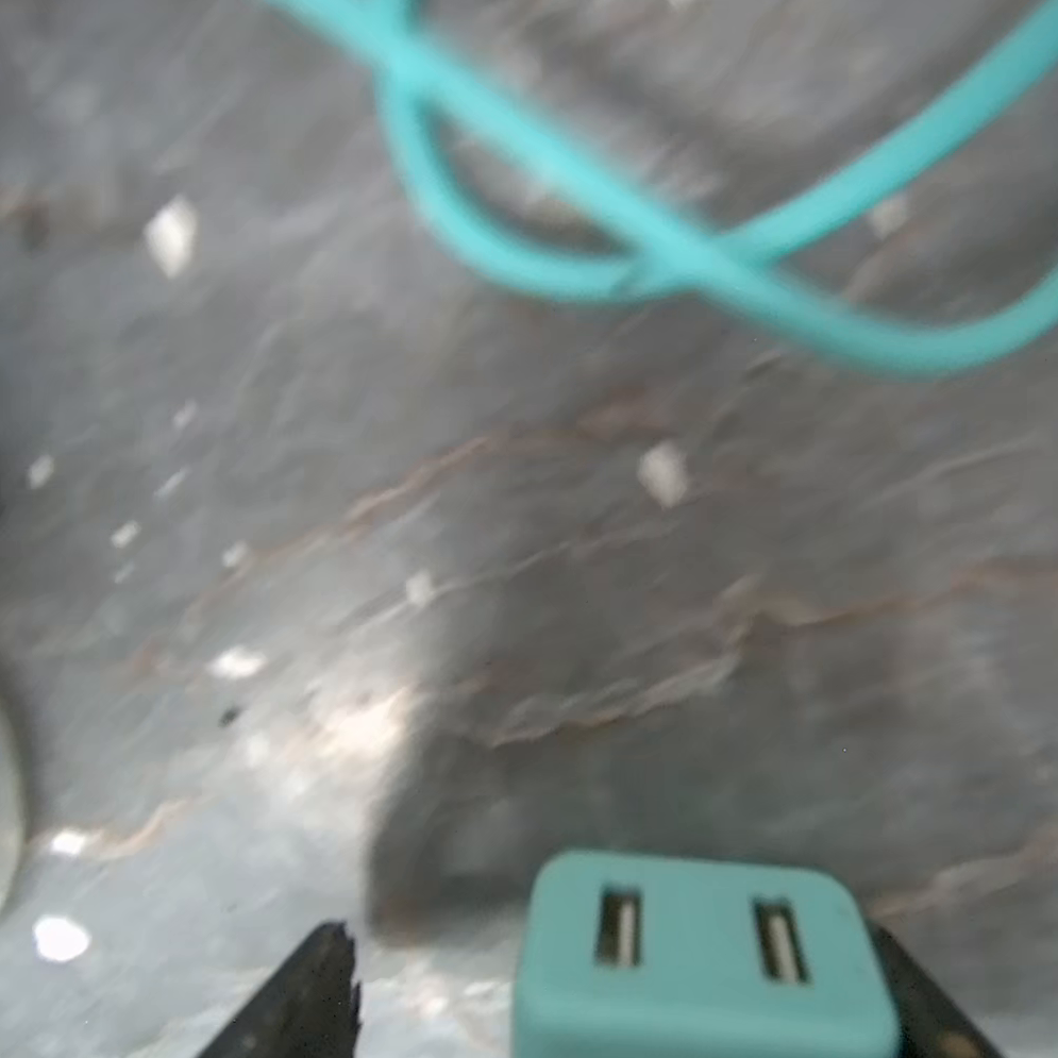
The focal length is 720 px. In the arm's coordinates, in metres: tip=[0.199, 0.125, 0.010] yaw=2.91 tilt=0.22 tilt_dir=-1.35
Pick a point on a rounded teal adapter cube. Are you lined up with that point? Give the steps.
Rounded teal adapter cube: pixel (704, 1034)
Where the gripper would land: (614, 933)
Error right in the picture ≈ 0.011 m
Error up in the picture ≈ 0.014 m (measured in the arm's xy plane; from this camera angle, the point appears below the landing spot)
Picture right, in the arm's axes = (cos(yaw), sin(yaw)) = (cos(2.91), sin(2.91)) = (-0.973, 0.230)
Picture up, in the arm's axes = (-sin(yaw), cos(yaw)) = (-0.230, -0.973)
Move = error right · picture right + error up · picture up = 0.011 · (-0.973, 0.230) + 0.014 · (-0.230, -0.973) = (-0.014, -0.011) m
Target = tip + move = (0.199, 0.125) + (-0.014, -0.011) = (0.185, 0.114) m
Distance to move = √((-0.014)² + (-0.011)²) = 0.018 m
Lined up (within 0.02 m)? 0.018 < 0.02, so yes
